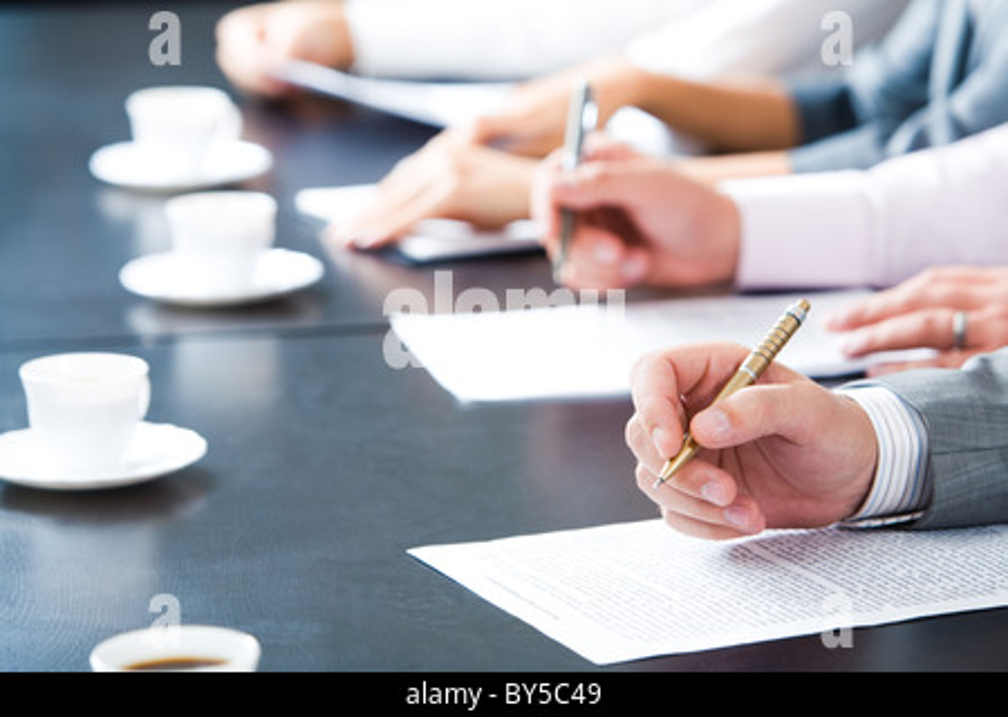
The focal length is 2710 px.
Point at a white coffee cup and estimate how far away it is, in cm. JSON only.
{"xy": [178, 650], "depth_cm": 127.1}
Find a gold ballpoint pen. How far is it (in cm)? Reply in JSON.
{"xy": [744, 377], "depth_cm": 143.4}
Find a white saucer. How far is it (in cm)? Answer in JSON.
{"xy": [189, 294], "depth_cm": 199.1}
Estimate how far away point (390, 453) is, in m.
1.632
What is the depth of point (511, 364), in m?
1.829
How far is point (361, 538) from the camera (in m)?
1.481
